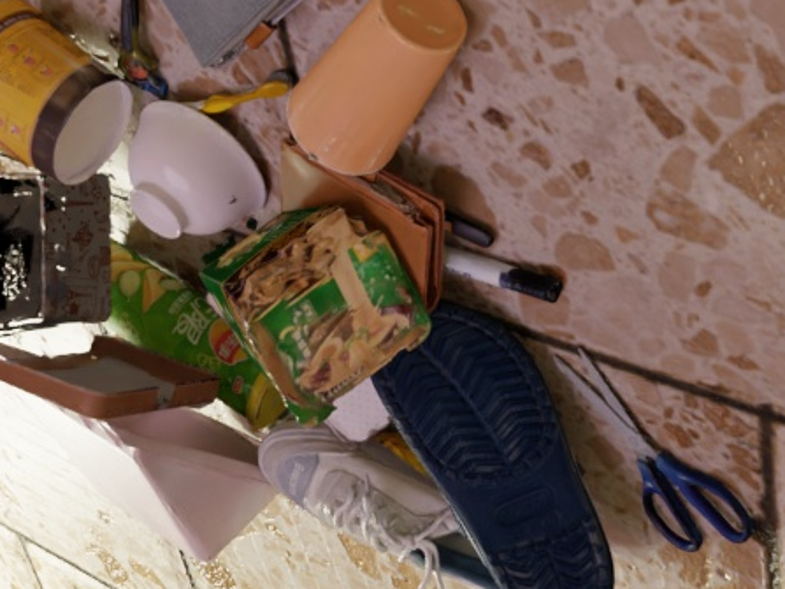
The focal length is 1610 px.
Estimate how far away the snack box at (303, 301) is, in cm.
110.0
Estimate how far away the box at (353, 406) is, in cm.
122.0
